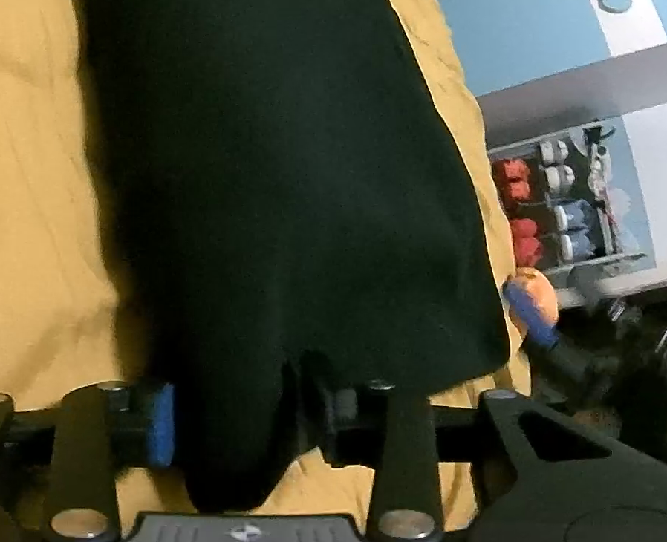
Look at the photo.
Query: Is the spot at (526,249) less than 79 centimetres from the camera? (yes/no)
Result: No.
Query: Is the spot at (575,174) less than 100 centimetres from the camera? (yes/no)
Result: No.
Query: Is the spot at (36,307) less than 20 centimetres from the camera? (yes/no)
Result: Yes.
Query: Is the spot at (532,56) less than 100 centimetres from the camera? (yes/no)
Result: No.
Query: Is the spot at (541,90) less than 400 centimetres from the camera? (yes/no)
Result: Yes.
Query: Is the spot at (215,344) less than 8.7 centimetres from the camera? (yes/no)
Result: No.
